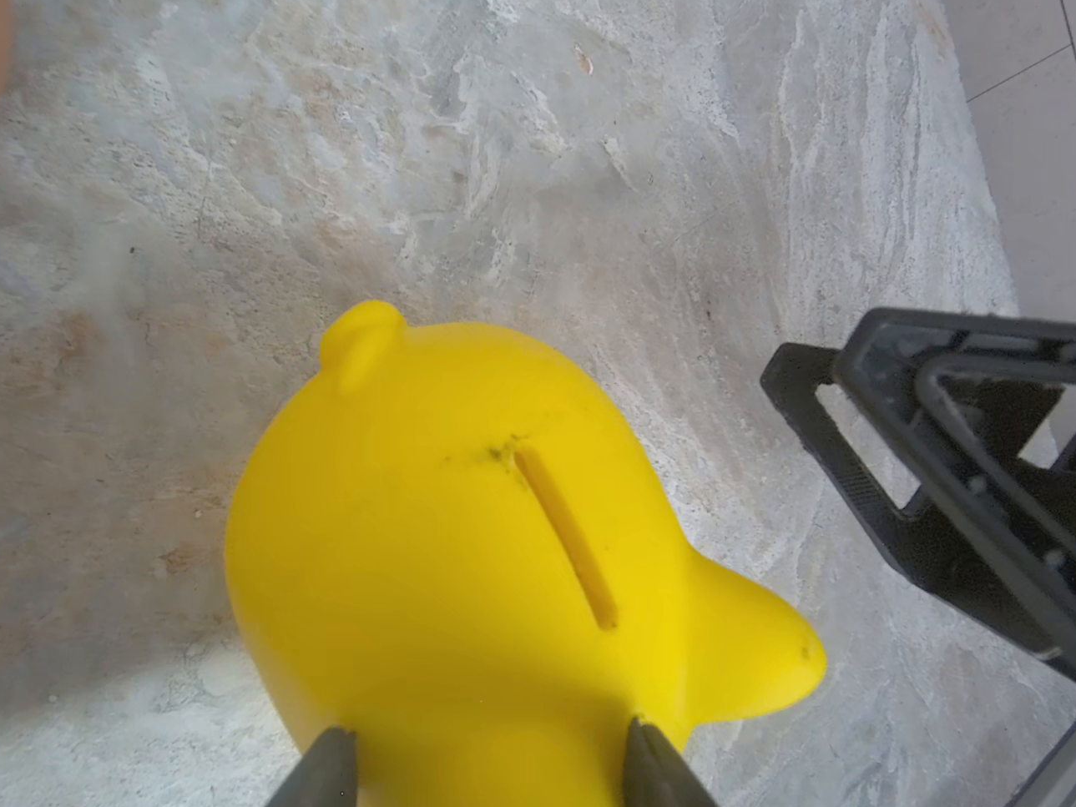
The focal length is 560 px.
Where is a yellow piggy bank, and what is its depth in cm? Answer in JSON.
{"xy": [476, 560], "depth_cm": 9.2}
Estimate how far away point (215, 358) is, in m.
0.161
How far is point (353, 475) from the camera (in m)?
0.100
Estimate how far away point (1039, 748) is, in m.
0.324
